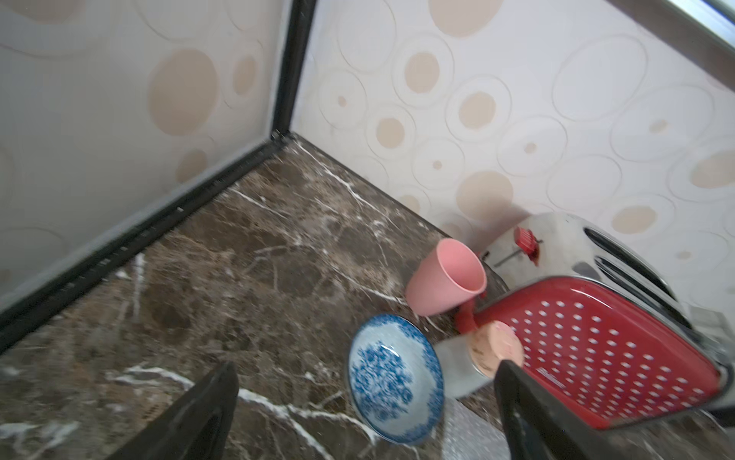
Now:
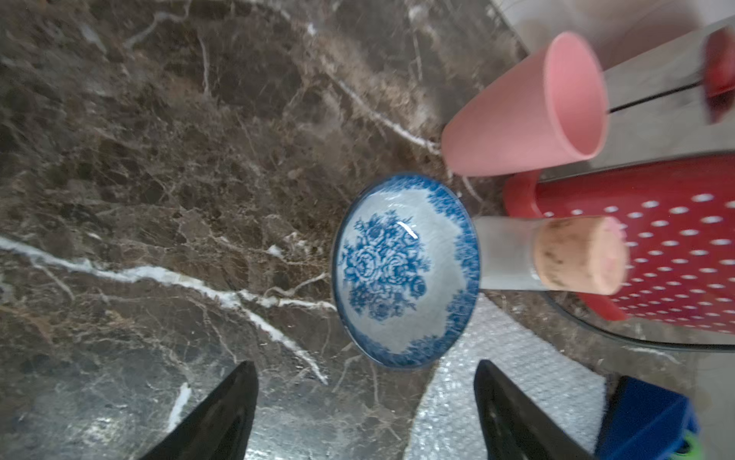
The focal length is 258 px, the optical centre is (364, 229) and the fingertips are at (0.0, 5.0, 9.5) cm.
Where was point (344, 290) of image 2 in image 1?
[355, 396]
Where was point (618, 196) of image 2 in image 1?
[512, 312]
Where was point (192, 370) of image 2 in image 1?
out of view
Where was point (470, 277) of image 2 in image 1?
[437, 377]
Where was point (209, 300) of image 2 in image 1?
[270, 412]
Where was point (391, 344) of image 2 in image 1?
[393, 433]
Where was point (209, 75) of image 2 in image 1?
[277, 280]
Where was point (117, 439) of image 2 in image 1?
out of view
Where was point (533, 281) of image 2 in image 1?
[478, 374]
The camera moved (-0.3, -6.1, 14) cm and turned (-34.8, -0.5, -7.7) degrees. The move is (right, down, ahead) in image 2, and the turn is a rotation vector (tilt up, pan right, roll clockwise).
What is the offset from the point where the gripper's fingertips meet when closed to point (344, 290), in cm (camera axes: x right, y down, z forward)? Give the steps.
Match in image 1: (355, 396)
Lens distortion: small, but non-square pixels can throw off triangulation
Depth ≈ 18.1 cm
Right of the camera ≈ -1.4 cm
Down from the camera ≈ 4.0 cm
From the fingertips = (right, down, depth) - fingertips = (-1.4, 4.0, 18.1) - (0.0, 5.0, 9.5) = (-1.4, -1.0, 8.6) cm
Between the fingers? no
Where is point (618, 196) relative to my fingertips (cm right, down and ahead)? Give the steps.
Match in image 1: (512, 312)
Lens distortion: small
Without the rotation = (512, 312) rotated by (34.8, 0.5, 7.7) degrees = (509, 170)
Shift in x = 509 - 618 = -109 px
Pixels from centre = 509 - 364 = 145 px
Depth = (focal length * move right - pixels from centre * move ahead) / shift = (258 * (-0.3) - 145 * 14) / (-109) = (-77.4 - 2030) / (-109) = -2107.4 / (-109) = 19.3 cm
Right of the camera = (x - centre x) * depth / focal length = (618 - 364) * 19.3 / 258 = 19.0 cm
Down from the camera = (y - centre y) * depth / focal length = (196 - 229) * 19.3 / 258 = -2.5 cm
From the fingertips = (right, down, depth) - fingertips = (19.0, -2.5, 19.3) - (0.0, 5.0, 9.5) = (19.0, -7.5, 9.8) cm
Between the fingers? no
